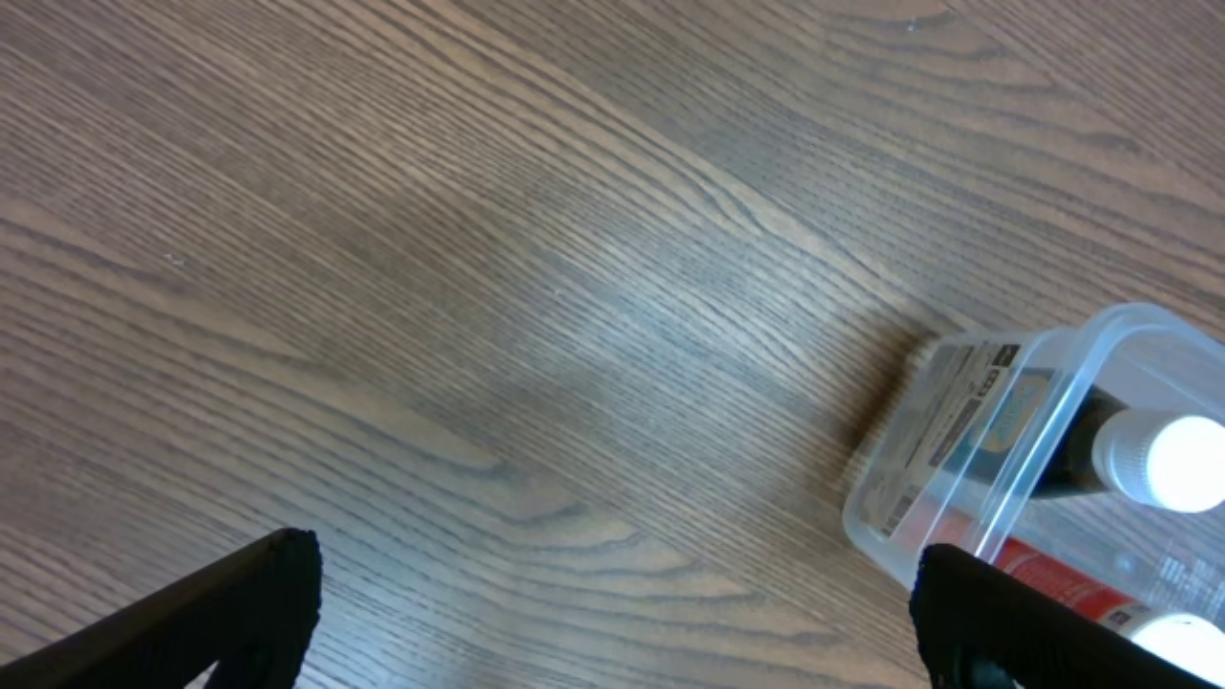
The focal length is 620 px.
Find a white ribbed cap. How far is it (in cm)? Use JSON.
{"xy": [1158, 448], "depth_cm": 18.2}
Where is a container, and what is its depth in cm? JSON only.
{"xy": [959, 450], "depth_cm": 22.6}
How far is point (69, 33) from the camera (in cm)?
24.6
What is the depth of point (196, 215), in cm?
25.5
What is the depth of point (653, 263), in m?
0.278
